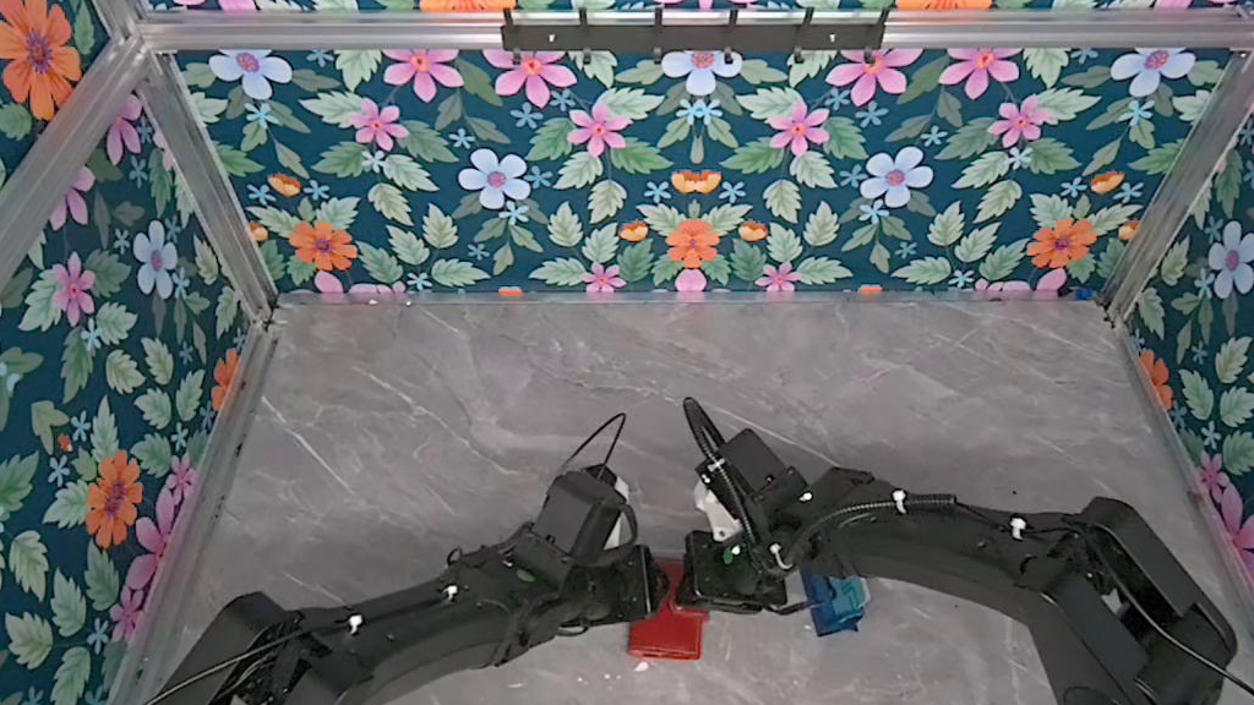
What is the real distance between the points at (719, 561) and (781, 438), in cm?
28.9
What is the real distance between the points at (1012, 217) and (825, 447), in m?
0.400
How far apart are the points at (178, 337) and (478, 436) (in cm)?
38.3
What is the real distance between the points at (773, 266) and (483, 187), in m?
0.403
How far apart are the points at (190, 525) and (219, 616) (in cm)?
66.7
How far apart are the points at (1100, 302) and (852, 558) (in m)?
0.787
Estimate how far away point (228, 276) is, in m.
1.202
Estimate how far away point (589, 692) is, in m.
0.898
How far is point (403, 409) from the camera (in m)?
1.124
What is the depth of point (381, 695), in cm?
54.3
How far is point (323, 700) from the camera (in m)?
0.457
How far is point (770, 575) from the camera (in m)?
0.793
